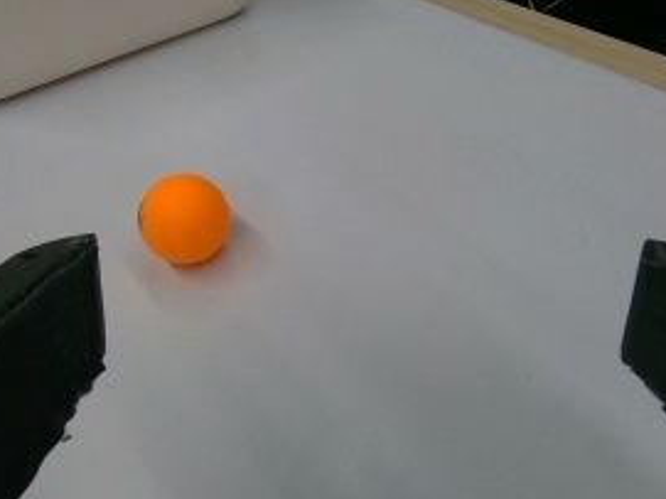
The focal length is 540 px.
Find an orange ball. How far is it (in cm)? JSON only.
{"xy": [185, 210], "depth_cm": 22.0}
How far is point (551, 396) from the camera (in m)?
0.191
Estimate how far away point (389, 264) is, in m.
0.238
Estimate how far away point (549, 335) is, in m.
0.209
